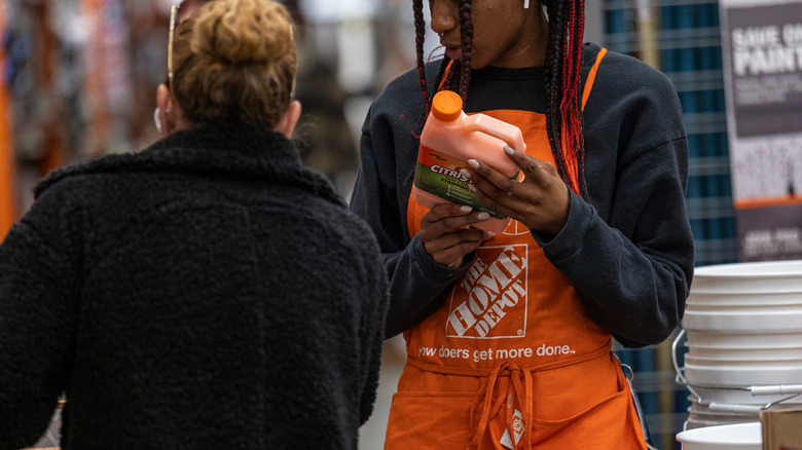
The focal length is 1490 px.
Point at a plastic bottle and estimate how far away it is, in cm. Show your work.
Pixel: (456, 153)
Edge pixels: (456, 92), (474, 226)
Size in the image = sqrt((474 - 456)^2 + (226 - 92)^2) = 135 px
True size ≈ 19.0 cm
Distance from the camera = focal length * true size / size in the image = 1490 * 19.0 / 135 = 209.7 cm
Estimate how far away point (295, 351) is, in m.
1.89
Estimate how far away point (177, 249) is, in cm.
184.4
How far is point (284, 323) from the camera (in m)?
1.88
